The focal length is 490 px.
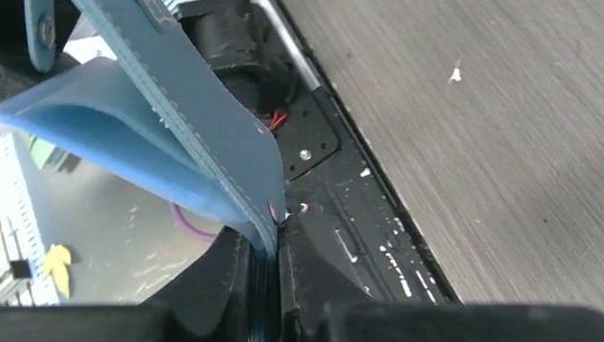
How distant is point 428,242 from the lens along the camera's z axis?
43.2cm

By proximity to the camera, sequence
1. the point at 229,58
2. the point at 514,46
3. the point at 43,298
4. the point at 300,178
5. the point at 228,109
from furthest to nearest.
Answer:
the point at 43,298
the point at 300,178
the point at 514,46
the point at 229,58
the point at 228,109

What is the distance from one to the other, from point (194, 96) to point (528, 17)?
39.0cm

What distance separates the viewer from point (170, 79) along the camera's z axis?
0.334 feet

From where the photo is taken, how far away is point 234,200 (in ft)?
0.350

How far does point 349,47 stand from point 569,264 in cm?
27.1

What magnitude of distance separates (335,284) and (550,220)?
1.171ft

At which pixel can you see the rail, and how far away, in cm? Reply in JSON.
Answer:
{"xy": [341, 192], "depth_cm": 47.3}

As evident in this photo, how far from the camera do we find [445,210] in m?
0.429

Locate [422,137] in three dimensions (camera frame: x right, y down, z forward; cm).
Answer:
(10.8, -3.0, 44.4)

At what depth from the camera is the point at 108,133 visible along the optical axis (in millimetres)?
98

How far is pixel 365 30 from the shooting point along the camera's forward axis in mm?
481

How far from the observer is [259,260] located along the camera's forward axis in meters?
0.102

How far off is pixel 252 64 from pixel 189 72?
0.947ft

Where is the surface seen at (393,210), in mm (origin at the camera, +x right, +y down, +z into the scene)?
(83, 36, 450)

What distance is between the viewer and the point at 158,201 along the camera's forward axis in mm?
576

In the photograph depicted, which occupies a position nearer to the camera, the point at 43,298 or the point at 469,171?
the point at 469,171

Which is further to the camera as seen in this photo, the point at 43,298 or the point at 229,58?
the point at 43,298
